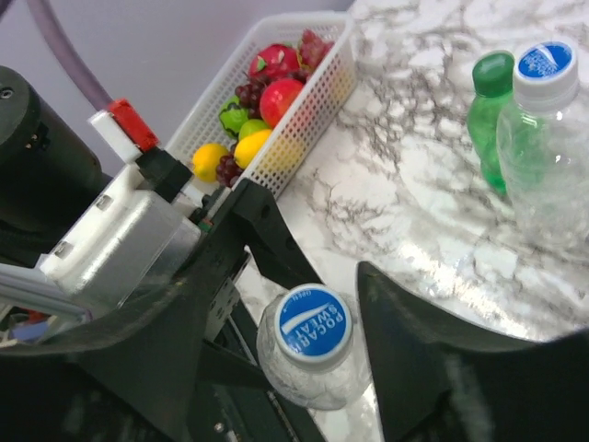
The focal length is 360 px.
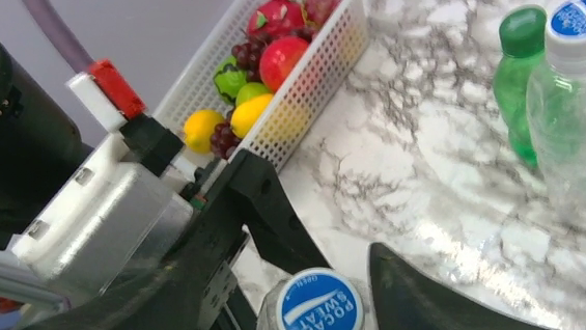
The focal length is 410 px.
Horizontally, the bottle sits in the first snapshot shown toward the right.
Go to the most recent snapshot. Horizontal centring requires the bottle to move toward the left.
